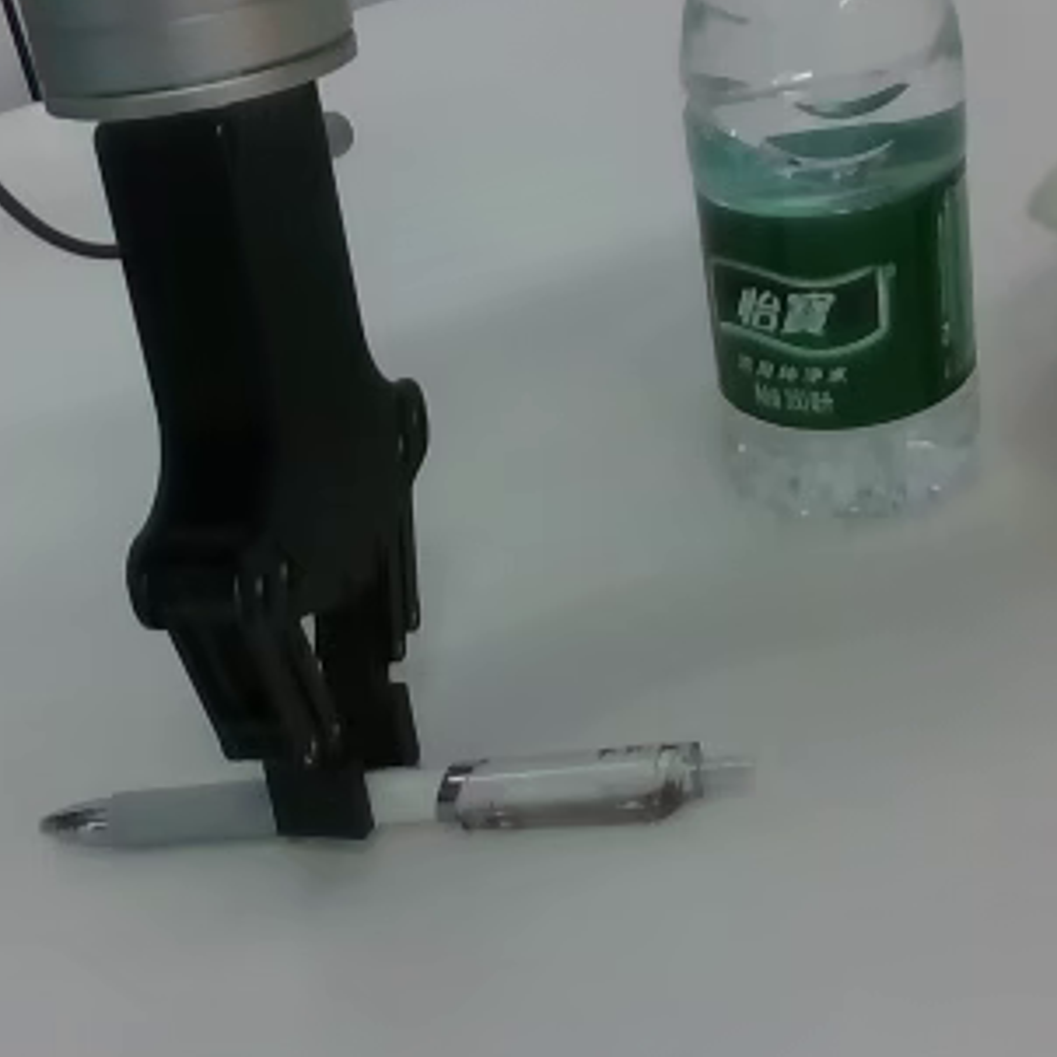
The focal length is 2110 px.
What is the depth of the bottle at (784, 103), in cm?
43.7
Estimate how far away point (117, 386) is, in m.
0.625
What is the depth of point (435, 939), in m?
0.404
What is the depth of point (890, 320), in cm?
45.6
